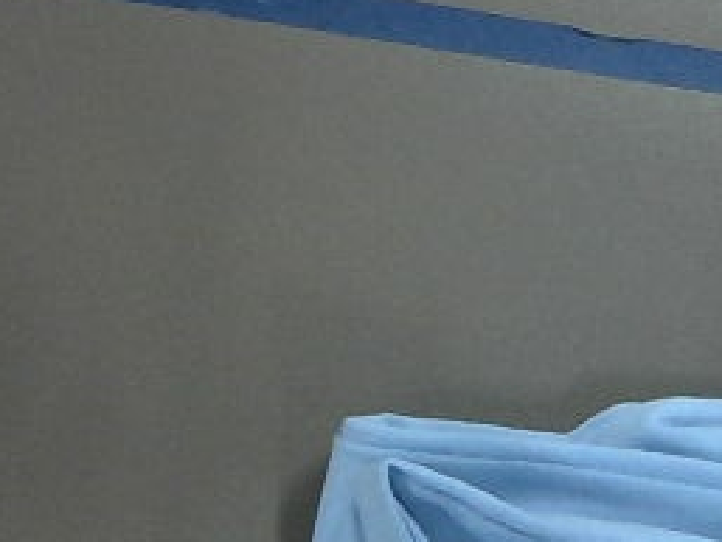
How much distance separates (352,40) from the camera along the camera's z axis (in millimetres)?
268

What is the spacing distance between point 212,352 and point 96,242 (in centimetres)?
3.0

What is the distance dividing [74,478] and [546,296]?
93 millimetres

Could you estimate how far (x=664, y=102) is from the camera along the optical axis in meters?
0.271

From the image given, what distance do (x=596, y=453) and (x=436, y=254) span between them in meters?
0.052

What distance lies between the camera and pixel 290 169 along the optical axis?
0.260m

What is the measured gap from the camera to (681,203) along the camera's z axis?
0.265 metres

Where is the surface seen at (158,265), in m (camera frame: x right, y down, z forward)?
(-0.038, -0.001, 0.253)

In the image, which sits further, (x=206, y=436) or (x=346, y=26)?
(x=346, y=26)

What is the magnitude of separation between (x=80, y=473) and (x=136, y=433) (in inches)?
0.45

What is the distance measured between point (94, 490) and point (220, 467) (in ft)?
0.072

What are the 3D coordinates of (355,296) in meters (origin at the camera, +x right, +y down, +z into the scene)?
(-0.001, 0.005, 0.255)

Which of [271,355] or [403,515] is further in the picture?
[271,355]

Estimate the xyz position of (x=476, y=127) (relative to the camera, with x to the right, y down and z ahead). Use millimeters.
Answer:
(23, -29, 266)

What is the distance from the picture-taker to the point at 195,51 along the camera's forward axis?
264mm

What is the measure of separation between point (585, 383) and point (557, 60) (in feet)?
0.224

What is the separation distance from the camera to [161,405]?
0.247 meters

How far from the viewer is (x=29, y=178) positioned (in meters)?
0.255

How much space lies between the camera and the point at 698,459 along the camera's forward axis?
9.41 inches

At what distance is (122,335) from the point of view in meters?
0.250

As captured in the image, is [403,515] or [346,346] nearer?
[403,515]
